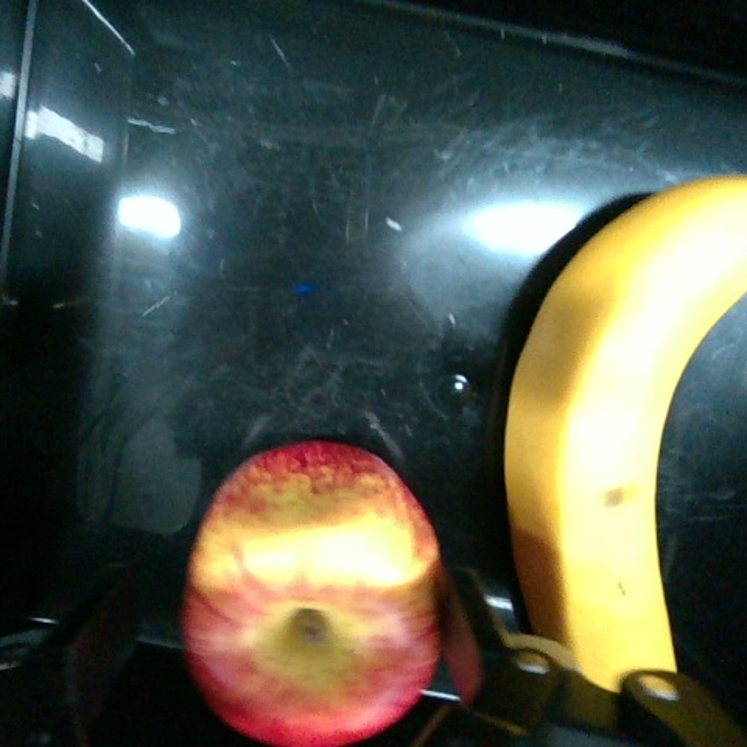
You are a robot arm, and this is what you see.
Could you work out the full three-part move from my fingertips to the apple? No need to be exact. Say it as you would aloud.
Right by one centimetre / up by two centimetres / back by three centimetres.
